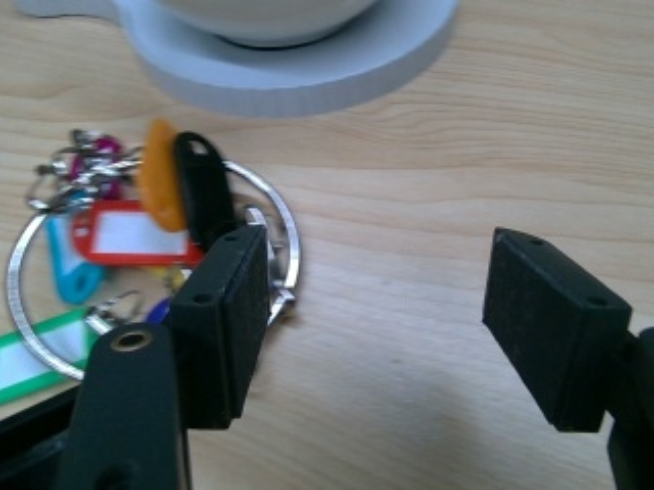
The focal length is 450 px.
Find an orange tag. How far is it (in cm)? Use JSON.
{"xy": [158, 186], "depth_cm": 13.2}
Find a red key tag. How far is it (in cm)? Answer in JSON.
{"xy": [119, 239], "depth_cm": 14.1}
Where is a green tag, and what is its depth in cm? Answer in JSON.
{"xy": [1, 372], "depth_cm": 13.1}
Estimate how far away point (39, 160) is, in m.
0.185
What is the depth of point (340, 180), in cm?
17.0
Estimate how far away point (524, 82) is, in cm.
19.6
